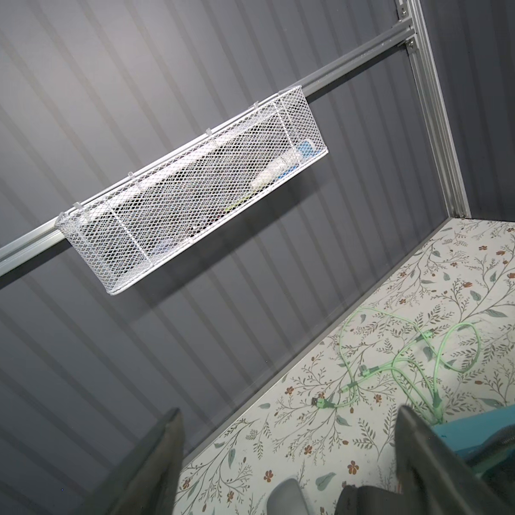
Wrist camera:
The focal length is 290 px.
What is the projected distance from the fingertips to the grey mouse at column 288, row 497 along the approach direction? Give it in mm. roughly 155 mm
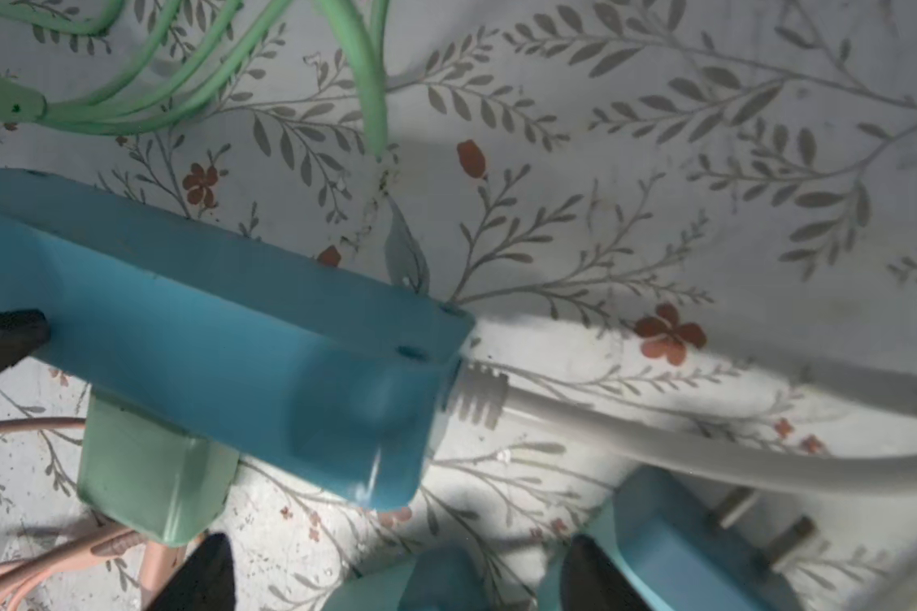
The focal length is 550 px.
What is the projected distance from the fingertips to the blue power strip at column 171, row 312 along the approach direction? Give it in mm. roughly 39 mm
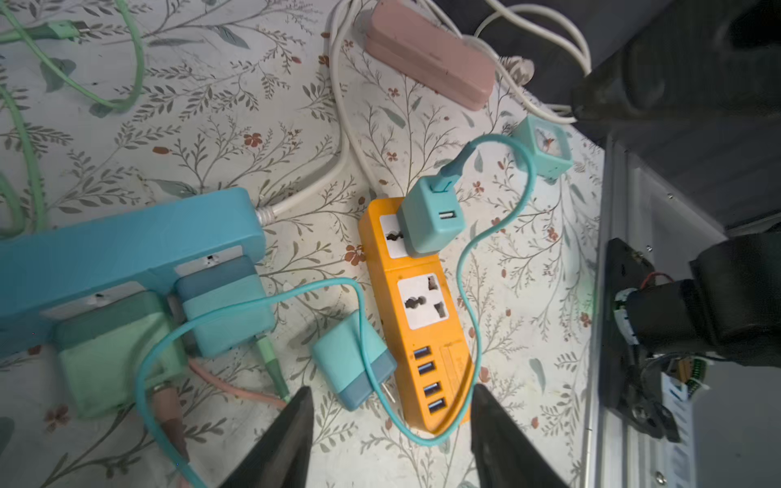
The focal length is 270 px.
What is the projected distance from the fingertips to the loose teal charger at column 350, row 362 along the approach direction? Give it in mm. roughly 57 mm
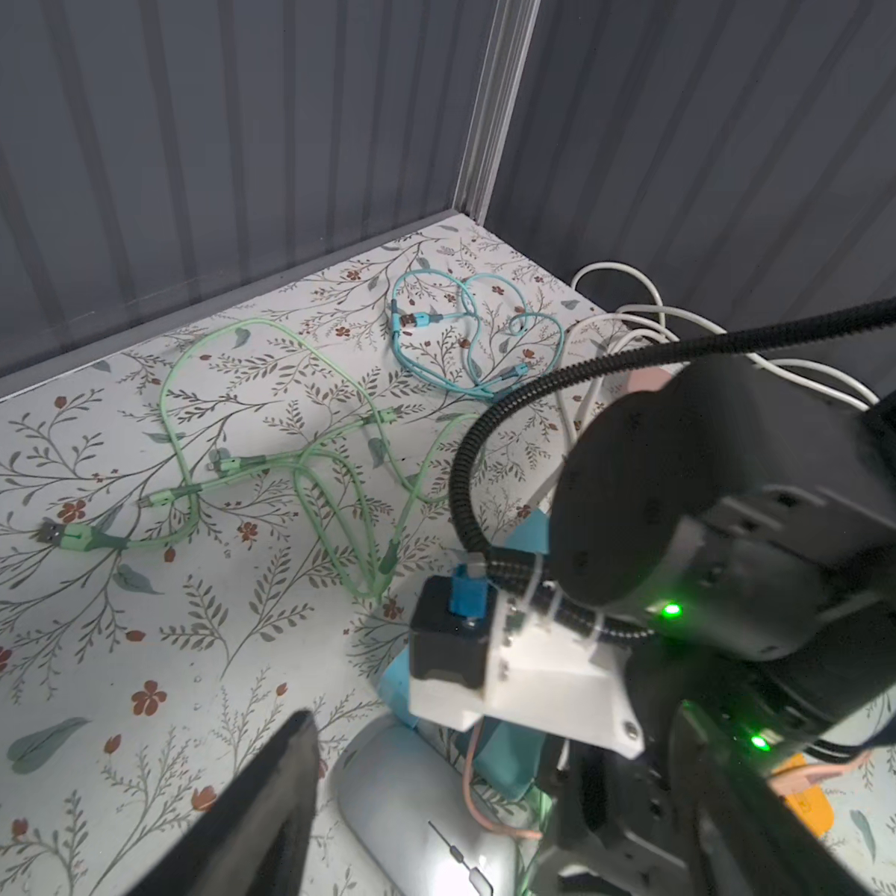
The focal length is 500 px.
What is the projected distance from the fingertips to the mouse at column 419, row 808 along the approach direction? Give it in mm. roughly 92 mm
